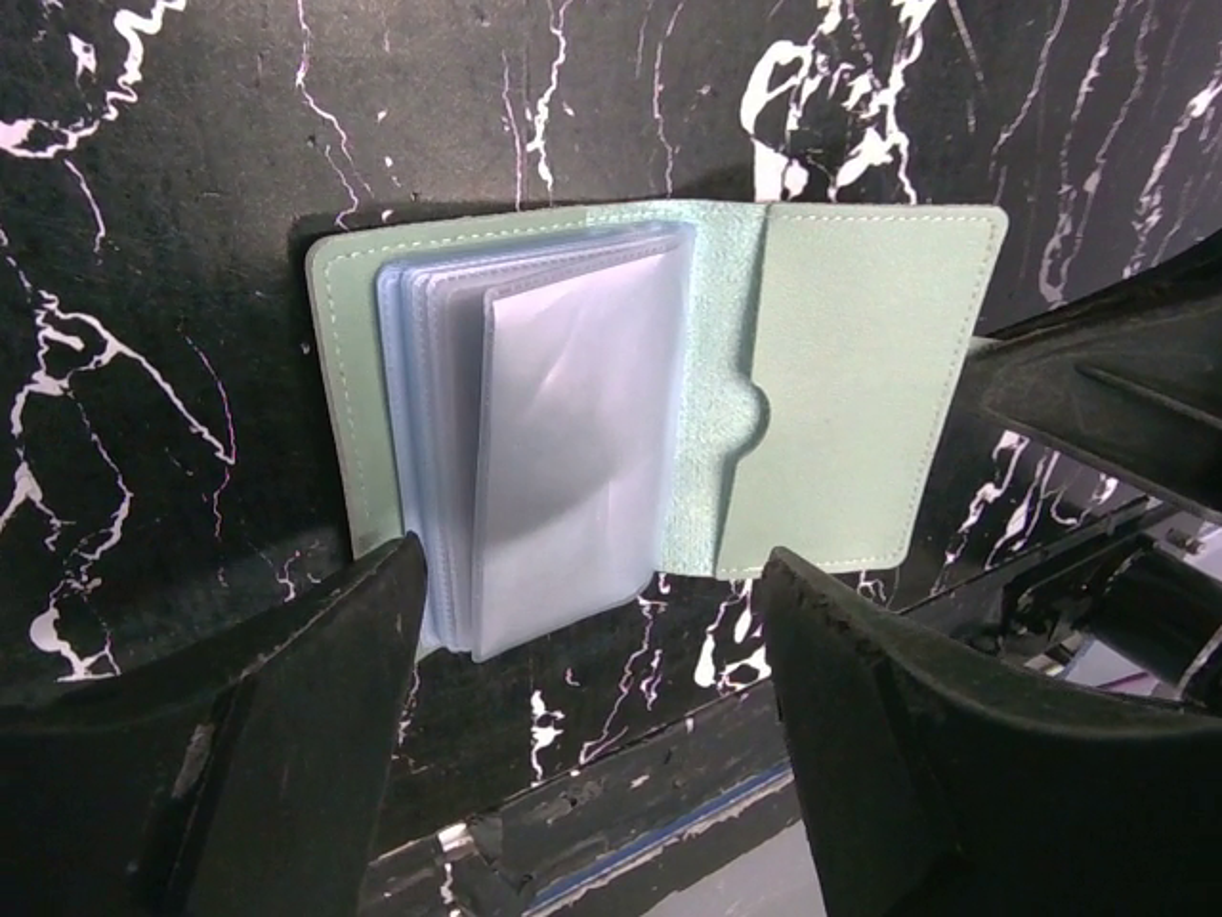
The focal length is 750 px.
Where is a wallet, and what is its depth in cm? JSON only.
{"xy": [600, 396], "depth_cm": 16.0}
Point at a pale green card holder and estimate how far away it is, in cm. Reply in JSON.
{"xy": [833, 310], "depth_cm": 17.5}
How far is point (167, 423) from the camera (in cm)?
13.5
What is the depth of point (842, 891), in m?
0.096
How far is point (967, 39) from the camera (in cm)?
18.9
